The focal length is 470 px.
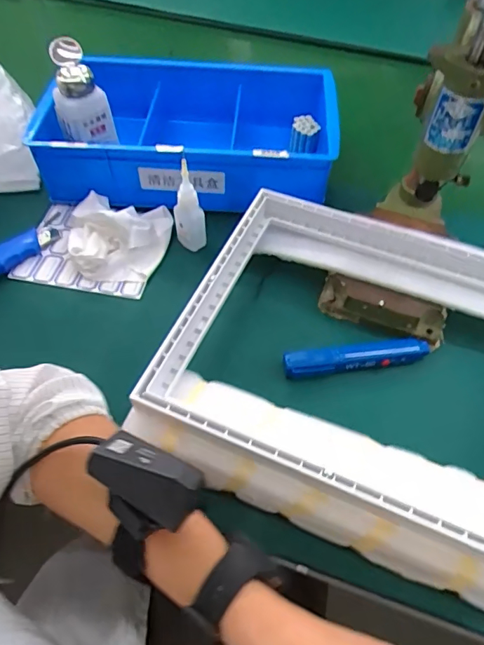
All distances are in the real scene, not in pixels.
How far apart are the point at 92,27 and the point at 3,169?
618 mm

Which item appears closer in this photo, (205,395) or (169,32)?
(205,395)

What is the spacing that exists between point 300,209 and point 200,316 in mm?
166

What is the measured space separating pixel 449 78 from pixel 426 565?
1.163 feet

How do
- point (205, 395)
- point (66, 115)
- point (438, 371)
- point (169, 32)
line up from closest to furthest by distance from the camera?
point (205, 395) → point (438, 371) → point (66, 115) → point (169, 32)

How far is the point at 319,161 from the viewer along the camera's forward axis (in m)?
0.516

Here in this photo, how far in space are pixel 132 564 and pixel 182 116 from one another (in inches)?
23.82

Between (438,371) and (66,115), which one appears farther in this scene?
(66,115)

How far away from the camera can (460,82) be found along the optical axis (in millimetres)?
331

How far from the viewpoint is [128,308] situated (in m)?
0.520

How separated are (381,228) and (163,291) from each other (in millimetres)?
240

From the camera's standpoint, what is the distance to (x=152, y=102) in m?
0.669

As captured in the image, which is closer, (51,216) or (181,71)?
(51,216)

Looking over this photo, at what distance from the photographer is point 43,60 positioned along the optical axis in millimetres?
1093

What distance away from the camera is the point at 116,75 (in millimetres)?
652

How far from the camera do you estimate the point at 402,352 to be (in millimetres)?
456

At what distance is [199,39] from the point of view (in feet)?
3.175

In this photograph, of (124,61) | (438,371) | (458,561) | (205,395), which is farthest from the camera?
(124,61)

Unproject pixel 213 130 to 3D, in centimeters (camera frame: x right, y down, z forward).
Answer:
(-4.3, -29.2, 71.4)

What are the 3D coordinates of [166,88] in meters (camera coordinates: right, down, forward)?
(-0.105, -0.327, 0.656)

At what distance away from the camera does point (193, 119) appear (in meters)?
0.699

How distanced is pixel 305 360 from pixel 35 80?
1089 mm

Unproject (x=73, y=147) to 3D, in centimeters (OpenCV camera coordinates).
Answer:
(-18.9, -19.6, 52.5)
